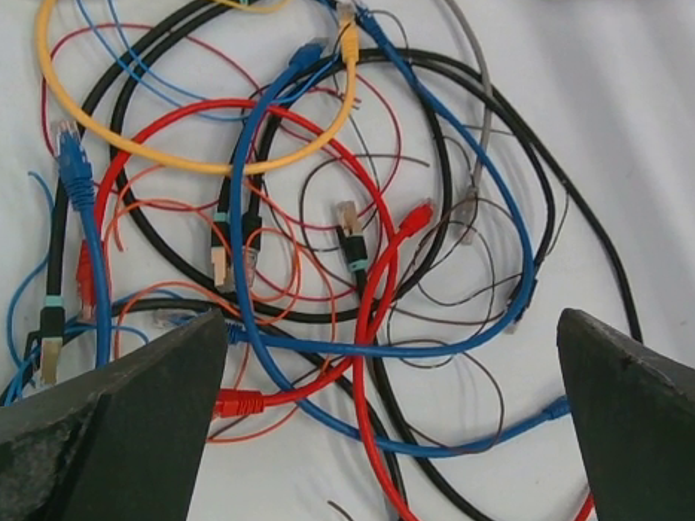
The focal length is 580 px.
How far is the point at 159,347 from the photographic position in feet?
0.392

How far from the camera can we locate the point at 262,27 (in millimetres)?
400

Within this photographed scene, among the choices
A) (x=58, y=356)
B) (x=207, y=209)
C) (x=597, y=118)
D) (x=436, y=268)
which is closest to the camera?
(x=58, y=356)

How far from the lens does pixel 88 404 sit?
0.091 meters

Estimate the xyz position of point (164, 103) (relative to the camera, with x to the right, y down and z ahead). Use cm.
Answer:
(-10.9, -9.4, 35.5)

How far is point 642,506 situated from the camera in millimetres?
97

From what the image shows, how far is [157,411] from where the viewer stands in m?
0.111

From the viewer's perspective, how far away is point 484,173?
0.431 metres

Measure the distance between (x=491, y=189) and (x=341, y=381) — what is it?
19.0 cm

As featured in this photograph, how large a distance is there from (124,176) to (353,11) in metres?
0.194

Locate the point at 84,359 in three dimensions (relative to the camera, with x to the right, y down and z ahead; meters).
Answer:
(-0.128, 0.048, 0.295)

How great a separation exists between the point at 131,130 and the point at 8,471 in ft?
0.989

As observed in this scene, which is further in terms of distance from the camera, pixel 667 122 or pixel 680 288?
pixel 667 122

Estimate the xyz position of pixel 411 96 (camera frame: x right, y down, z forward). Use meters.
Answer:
(0.048, -0.122, 0.429)

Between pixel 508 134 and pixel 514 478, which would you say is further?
pixel 508 134

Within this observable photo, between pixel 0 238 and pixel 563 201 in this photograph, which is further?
pixel 563 201

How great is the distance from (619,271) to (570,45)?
0.223m

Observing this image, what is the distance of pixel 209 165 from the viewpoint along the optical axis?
0.331 m

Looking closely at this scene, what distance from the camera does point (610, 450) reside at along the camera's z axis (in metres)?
0.111

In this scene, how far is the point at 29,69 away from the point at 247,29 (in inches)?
5.29

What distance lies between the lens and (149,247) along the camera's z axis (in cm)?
32.5

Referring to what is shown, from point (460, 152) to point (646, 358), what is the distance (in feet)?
1.118

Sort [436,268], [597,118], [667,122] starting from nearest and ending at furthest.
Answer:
[436,268] < [597,118] < [667,122]
